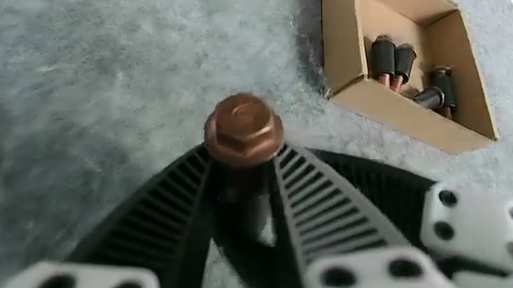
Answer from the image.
(1) What distance is there between the dark sleeve located at column 242, row 200 and the bolt located at column 242, row 130, in inches?
Solution: 1 inch
(2) Could a parallel gripper set to 0.4 inches close around the bolt? True or false?
Solution: false
